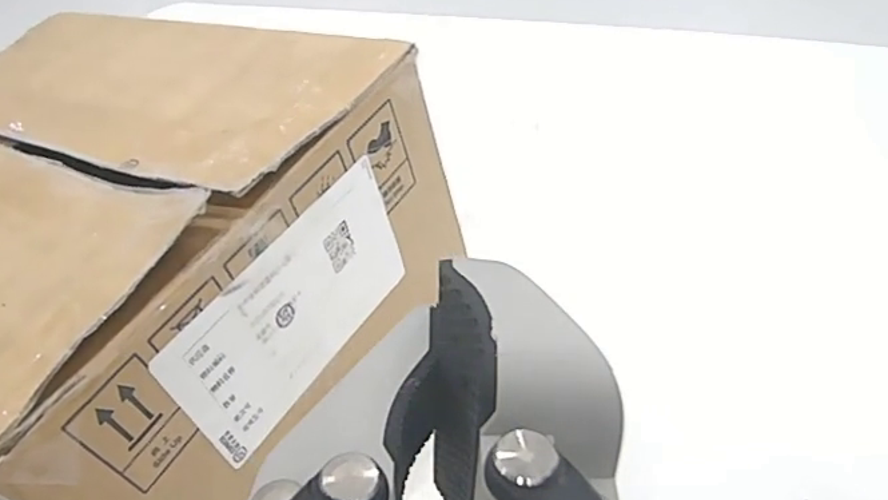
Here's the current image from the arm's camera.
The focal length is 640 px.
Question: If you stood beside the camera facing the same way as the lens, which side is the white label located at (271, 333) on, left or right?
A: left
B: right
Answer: A

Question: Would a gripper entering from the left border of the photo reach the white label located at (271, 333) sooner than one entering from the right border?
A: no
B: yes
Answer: B

